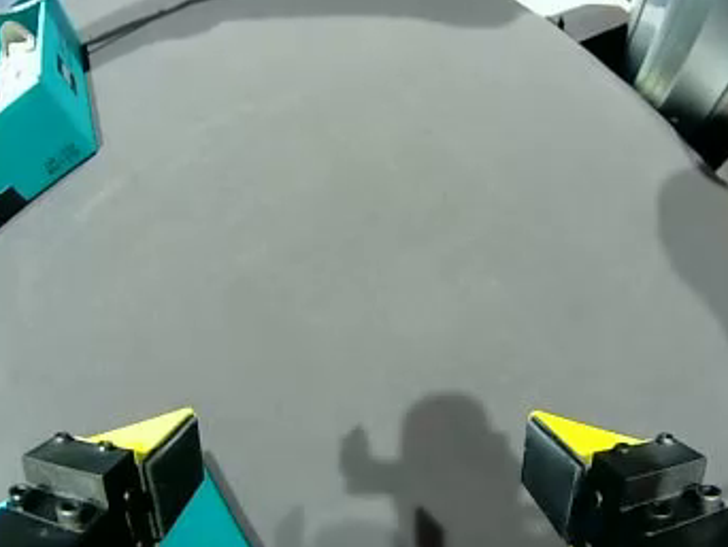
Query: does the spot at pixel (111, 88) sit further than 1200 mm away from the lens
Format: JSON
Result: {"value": false}
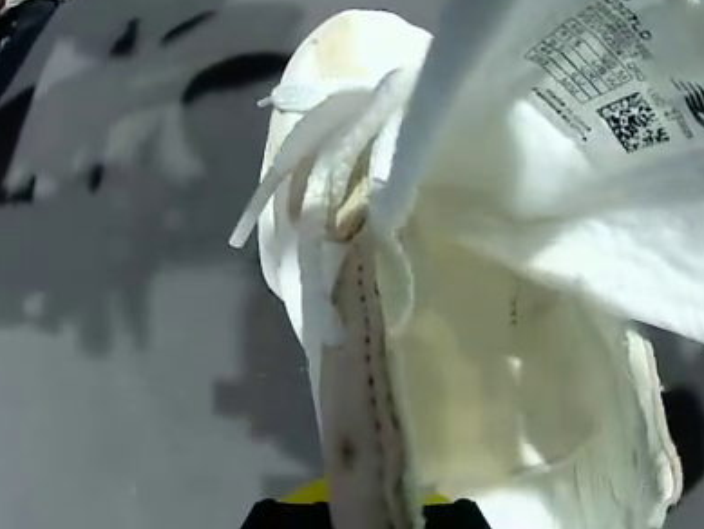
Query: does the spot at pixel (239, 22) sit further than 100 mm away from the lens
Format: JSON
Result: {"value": true}
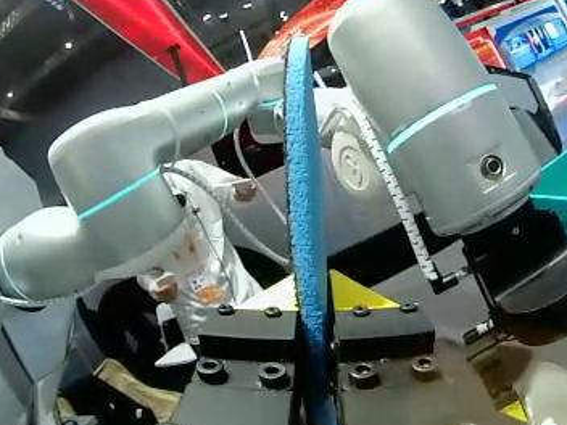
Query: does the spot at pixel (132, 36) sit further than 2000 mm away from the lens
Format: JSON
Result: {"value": true}
